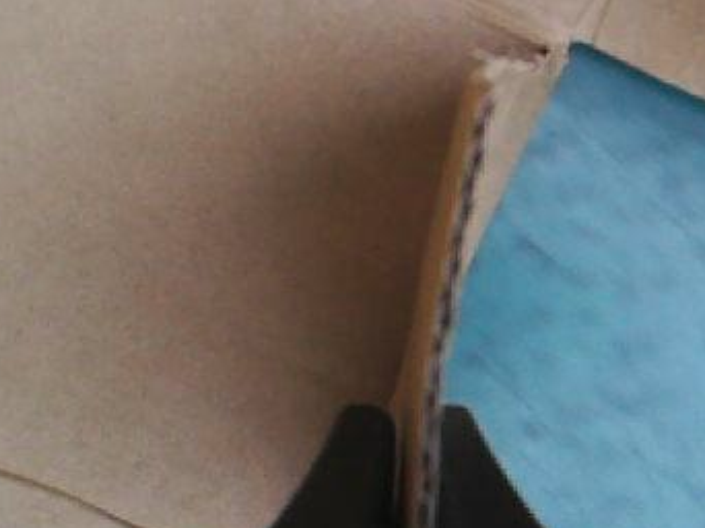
Relative to the camera, the spot at <351, 217> sits at a depth of 170 mm.
Looking through the camera, the spot at <163, 122> is about 166 mm away.
The Euclidean distance from the spot at <104, 496> to the spot at <64, 5> measures 81 mm.
In this image, the depth of the spot at <104, 496> is roughly 177 mm.
From the viewpoint of this photo, the spot at <93, 291> is 170 mm away.
Looking through the camera, the spot at <384, 246> is about 171 mm away.
The straight-line distance between the spot at <163, 122> and the spot at <493, 184> is 55 mm.
